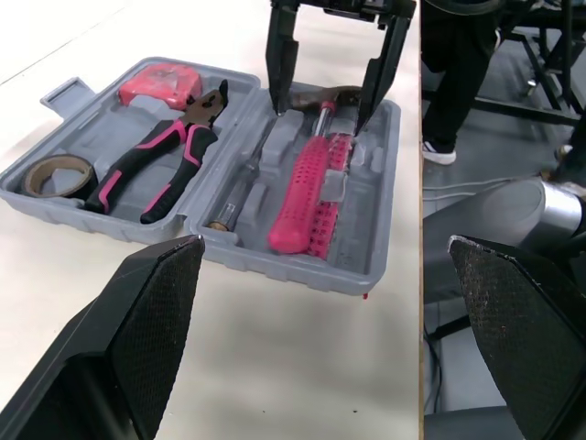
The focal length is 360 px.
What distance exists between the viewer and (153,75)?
1.052ft

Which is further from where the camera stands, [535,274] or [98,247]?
[98,247]

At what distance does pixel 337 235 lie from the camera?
0.228 m

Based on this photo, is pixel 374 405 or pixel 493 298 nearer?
pixel 493 298

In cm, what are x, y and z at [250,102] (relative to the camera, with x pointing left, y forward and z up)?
(3.8, 30.9, 10.1)

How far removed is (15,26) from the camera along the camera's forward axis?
414mm

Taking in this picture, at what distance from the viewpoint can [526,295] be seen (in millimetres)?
70

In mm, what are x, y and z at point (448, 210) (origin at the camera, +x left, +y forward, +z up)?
(-185, 432, 12)

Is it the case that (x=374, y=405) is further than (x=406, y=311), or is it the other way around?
(x=406, y=311)

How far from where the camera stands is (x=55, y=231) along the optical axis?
218mm

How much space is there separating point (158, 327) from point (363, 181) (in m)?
0.211

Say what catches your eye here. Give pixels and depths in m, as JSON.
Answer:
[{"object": "tool case", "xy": [275, 261], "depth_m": 0.200}, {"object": "tape roll", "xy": [53, 174], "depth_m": 0.244}]

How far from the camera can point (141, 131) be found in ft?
0.926

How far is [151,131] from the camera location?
0.901 ft

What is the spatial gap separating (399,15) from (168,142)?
0.180m

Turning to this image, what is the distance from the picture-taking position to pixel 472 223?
39.1cm

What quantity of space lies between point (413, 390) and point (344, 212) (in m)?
0.112

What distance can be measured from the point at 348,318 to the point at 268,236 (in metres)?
0.064
